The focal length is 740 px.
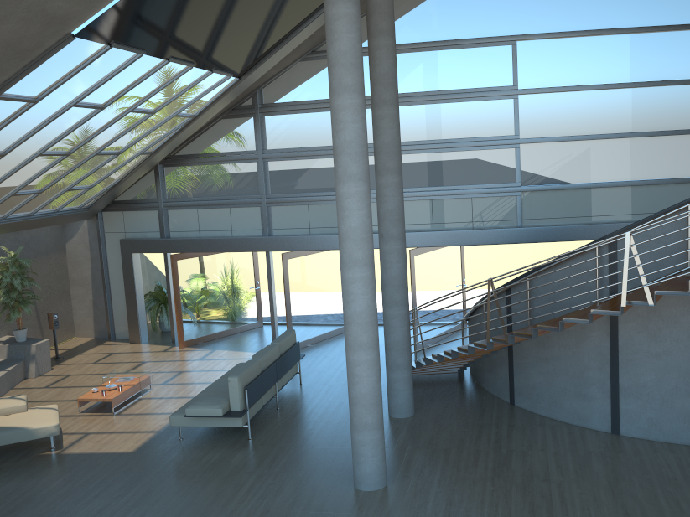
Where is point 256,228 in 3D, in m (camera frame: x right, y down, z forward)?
(-1.79, -0.61, 15.10)

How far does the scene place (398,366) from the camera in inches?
413

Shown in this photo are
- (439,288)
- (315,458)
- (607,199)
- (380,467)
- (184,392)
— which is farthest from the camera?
(439,288)

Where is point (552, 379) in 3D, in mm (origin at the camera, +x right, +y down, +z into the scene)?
(2840, 1661, 10045)

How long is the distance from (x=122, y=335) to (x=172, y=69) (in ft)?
25.5

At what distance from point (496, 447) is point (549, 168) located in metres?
6.24

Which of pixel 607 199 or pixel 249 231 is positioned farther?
pixel 249 231

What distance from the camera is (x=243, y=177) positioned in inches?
592

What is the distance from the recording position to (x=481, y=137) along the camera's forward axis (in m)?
13.7

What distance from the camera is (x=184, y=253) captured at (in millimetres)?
15540

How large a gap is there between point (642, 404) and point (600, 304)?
170cm

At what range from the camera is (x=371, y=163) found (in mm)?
14234

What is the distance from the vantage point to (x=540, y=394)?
1027 cm

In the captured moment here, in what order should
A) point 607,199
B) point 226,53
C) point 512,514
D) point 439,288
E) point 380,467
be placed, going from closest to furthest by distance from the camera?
point 512,514 < point 380,467 < point 226,53 < point 607,199 < point 439,288

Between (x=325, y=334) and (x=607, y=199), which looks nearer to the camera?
(x=607, y=199)

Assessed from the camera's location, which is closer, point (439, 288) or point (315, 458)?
point (315, 458)

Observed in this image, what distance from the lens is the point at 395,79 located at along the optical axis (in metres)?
10.0

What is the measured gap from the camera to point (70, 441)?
34.9 ft

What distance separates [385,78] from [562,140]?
493 cm

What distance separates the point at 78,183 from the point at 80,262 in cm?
364

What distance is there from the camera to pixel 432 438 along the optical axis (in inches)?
384

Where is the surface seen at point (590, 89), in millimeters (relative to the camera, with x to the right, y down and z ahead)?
(4461, -3077, 13306)

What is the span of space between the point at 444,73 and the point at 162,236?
22.3 feet
